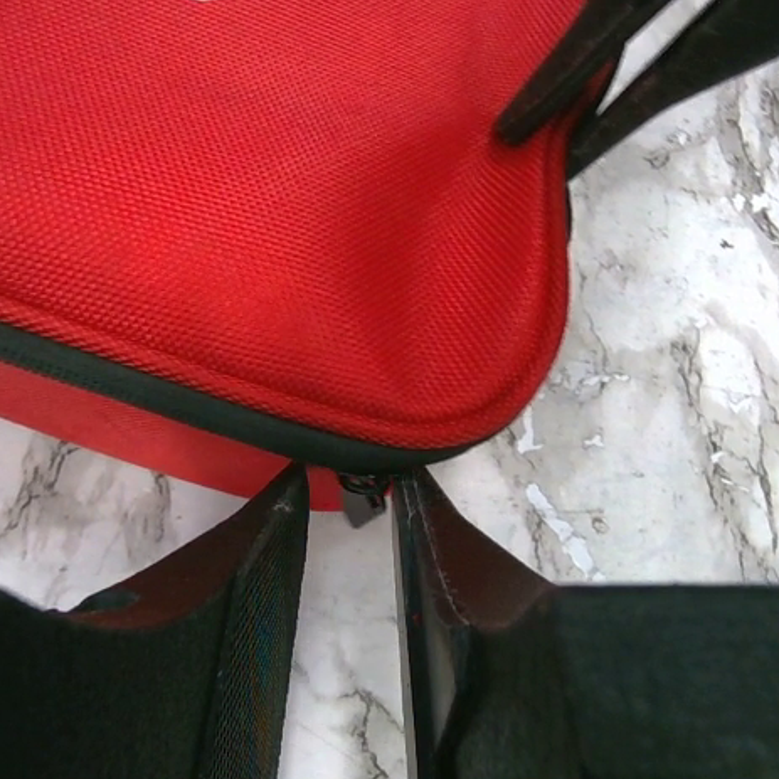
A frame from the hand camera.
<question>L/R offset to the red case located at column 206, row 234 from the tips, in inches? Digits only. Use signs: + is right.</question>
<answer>-1.1</answer>
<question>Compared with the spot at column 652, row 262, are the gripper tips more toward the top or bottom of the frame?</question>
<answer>bottom</answer>
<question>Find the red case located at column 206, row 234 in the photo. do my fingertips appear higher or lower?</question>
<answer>lower</answer>
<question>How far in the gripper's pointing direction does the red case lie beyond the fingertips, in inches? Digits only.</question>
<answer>1.1</answer>
